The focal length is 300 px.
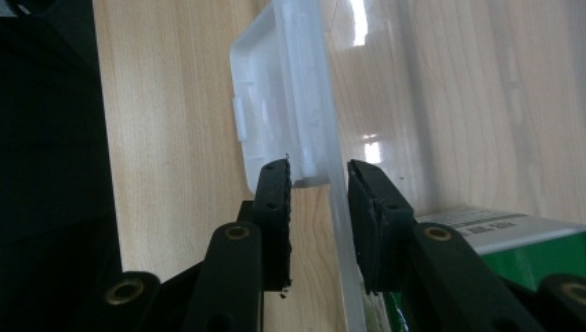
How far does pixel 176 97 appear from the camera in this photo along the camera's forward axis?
18.8 centimetres

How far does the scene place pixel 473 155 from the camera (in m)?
0.182

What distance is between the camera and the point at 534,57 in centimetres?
18.5

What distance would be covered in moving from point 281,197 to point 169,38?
0.159 m

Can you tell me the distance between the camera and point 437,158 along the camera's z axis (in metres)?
0.182

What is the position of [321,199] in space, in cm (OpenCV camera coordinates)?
(1.7, 2.1, 18.2)

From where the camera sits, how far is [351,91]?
7.31 inches

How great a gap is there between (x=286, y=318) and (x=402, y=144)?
0.126 metres

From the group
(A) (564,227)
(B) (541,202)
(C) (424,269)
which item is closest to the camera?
(C) (424,269)

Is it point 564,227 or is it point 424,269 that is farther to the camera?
point 564,227

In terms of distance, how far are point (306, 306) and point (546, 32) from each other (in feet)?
0.736

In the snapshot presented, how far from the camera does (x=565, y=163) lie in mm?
181

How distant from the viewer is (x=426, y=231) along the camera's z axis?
0.071m

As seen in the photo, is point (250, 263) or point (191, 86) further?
point (191, 86)

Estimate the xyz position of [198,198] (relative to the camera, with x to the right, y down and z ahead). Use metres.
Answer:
(-0.058, 0.020, 0.184)

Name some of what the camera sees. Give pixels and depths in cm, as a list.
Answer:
- white label (503,234): 9.2 cm

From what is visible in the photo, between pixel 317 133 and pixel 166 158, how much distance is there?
141 mm

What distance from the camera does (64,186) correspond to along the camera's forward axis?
0.210 metres
